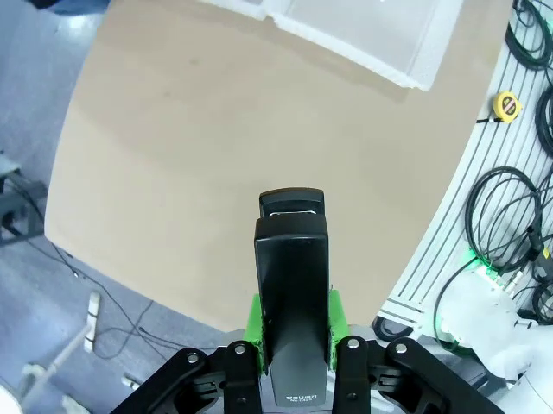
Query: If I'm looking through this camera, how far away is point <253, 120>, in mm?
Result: around 408 millimetres
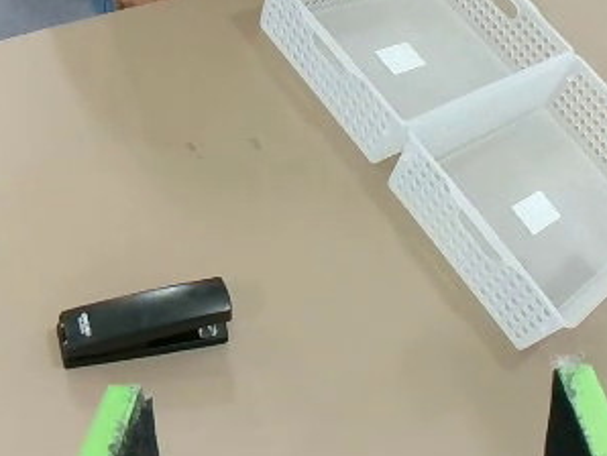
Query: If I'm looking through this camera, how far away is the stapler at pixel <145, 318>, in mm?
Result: around 472 millimetres
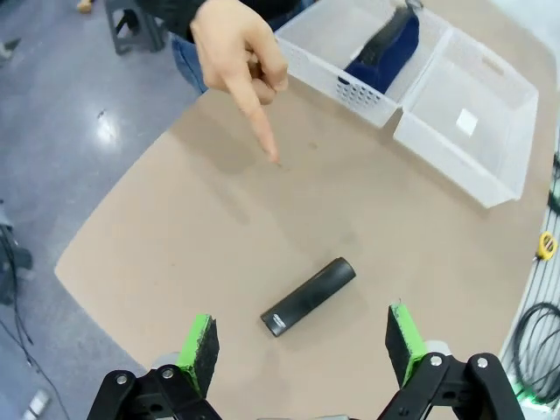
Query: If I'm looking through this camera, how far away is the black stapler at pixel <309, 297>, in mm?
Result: around 333 millimetres
